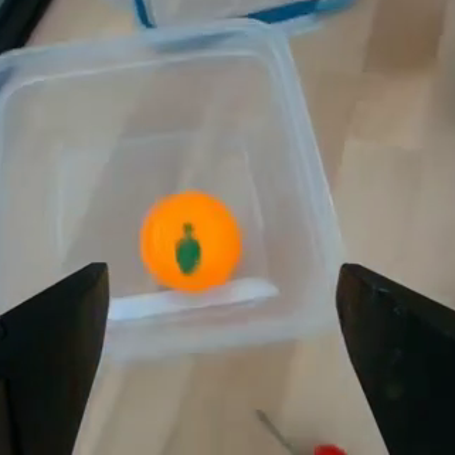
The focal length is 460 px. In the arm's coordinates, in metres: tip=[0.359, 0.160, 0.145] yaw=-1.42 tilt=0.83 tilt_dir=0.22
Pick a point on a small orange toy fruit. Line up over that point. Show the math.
Small orange toy fruit: pixel (190, 241)
Going straight down, the gripper lands at: (226, 370)
Error right in the picture: about -0.015 m
Error up in the picture: about 0.052 m
Picture right, in the arm's axes = (cos(yaw), sin(yaw)) = (cos(-1.42), sin(-1.42)) = (0.150, -0.989)
Picture up, in the arm's axes = (-sin(yaw), cos(yaw)) = (0.989, 0.150)
Move = error right * picture right + error up * picture up = -0.015 * (0.150, -0.989) + 0.052 * (0.989, 0.150) = (0.049, 0.023) m
New position = tip + move = (0.359, 0.160) + (0.049, 0.023) = (0.408, 0.183) m
Distance to move = sqrt(0.049^2 + 0.023^2) = 0.054 m
Already lined up (within 0.02 m)? 0.054 >= 0.02, so no
